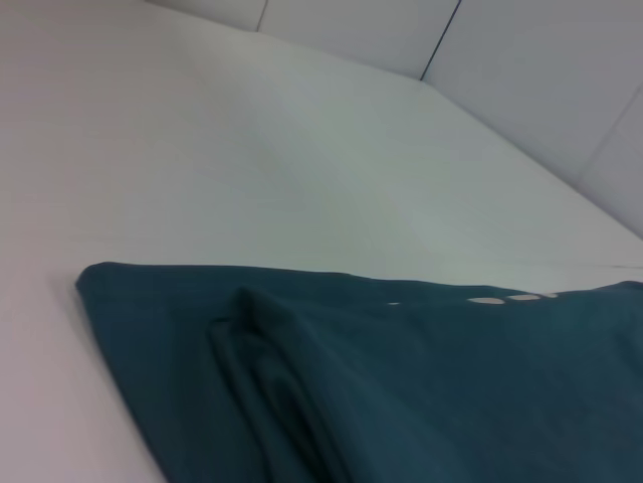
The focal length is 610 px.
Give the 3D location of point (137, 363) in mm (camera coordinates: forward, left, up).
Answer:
(285, 82, -55)

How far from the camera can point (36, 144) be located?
423 millimetres

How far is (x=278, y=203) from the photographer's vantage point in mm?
494

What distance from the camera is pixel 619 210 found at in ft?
3.037

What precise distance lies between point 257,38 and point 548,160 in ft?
1.679

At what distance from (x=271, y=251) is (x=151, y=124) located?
0.599 ft

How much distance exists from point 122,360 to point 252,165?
11.22 inches

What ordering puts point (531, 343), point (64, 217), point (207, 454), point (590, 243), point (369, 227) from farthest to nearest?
1. point (590, 243)
2. point (369, 227)
3. point (531, 343)
4. point (64, 217)
5. point (207, 454)

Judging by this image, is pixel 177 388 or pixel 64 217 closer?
pixel 177 388

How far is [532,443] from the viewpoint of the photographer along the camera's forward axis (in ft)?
1.152

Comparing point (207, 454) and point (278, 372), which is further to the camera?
point (278, 372)

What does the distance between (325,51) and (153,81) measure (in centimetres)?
51.4

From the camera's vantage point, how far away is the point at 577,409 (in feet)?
1.305

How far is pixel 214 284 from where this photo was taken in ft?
1.188

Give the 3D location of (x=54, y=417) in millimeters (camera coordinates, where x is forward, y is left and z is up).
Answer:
(250, 105, -69)

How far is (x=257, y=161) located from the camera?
0.548 meters

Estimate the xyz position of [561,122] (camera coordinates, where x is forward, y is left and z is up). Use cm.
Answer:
(100.6, -40.1, 20.1)

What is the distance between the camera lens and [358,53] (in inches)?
43.54

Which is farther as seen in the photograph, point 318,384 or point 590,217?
point 590,217

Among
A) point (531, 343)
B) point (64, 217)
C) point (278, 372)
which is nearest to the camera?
point (278, 372)

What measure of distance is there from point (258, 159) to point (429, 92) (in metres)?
0.691

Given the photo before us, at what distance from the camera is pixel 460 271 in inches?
20.76

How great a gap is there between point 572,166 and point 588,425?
2.266ft
